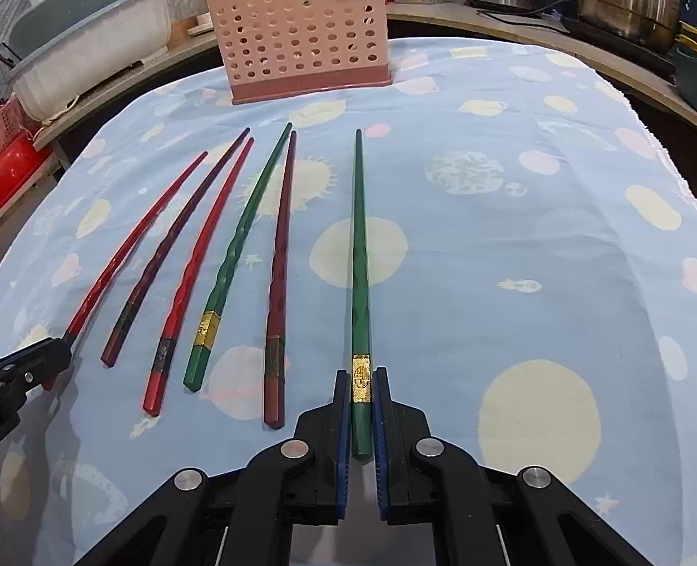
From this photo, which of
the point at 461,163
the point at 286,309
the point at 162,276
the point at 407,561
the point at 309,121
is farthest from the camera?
the point at 309,121

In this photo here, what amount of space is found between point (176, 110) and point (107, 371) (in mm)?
358

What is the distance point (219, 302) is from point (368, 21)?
0.302m

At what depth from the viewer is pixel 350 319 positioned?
15.4 cm

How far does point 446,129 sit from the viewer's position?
0.241 meters

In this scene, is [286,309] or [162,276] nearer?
[286,309]

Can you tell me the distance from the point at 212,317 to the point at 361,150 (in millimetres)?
156

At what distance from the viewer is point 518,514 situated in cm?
5.1

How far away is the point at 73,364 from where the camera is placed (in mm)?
160

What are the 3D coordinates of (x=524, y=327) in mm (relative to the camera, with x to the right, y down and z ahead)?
(75, 19, 133)

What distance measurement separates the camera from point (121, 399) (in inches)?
5.61

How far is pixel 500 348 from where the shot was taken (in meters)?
0.129

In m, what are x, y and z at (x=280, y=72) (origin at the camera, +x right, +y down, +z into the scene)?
(-0.075, -0.227, 0.317)

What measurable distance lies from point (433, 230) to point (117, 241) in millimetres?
232

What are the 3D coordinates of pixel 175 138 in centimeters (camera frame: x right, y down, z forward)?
(-18.9, -15.9, 31.9)

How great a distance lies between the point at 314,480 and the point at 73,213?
38.4 centimetres

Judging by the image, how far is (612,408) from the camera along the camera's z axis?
3.97 inches

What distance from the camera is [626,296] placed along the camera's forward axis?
0.421ft

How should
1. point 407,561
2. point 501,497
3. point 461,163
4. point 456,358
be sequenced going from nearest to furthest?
point 501,497 < point 407,561 < point 456,358 < point 461,163

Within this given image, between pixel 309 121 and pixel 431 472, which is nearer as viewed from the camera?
pixel 431 472

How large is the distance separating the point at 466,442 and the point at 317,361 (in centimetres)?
6.9

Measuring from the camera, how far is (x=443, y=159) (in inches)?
8.55
